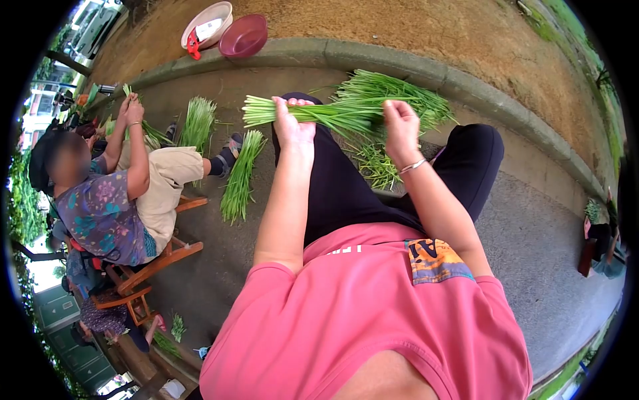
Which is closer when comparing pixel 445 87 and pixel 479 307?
pixel 479 307

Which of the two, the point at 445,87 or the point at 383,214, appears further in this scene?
the point at 445,87

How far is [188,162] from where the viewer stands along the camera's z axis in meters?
0.615

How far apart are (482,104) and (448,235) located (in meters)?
0.765

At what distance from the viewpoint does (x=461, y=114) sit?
0.724 m

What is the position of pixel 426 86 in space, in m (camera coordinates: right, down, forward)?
(0.447, -0.493, 0.681)

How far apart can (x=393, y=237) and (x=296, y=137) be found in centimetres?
23.1

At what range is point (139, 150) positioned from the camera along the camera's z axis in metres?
0.436

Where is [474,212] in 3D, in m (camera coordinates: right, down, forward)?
(0.341, 0.022, 0.364)

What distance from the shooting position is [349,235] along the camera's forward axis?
1.155 feet

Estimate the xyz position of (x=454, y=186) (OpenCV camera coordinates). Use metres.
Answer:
(0.278, -0.034, 0.362)

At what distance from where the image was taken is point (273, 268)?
27.6 centimetres

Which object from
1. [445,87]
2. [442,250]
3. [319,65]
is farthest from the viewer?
[319,65]

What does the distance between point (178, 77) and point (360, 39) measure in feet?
3.690

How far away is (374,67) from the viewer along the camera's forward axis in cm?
68.0

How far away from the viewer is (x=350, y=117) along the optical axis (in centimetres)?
35.7

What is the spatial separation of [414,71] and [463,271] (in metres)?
0.755

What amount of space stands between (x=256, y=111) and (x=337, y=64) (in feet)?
1.926

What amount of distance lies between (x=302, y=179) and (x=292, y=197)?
3.6 centimetres

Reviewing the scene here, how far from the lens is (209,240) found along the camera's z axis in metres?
1.030

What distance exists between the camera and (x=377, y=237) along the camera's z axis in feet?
1.076

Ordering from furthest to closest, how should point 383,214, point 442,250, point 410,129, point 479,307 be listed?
point 383,214 → point 410,129 → point 442,250 → point 479,307

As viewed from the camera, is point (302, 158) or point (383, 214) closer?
point (302, 158)
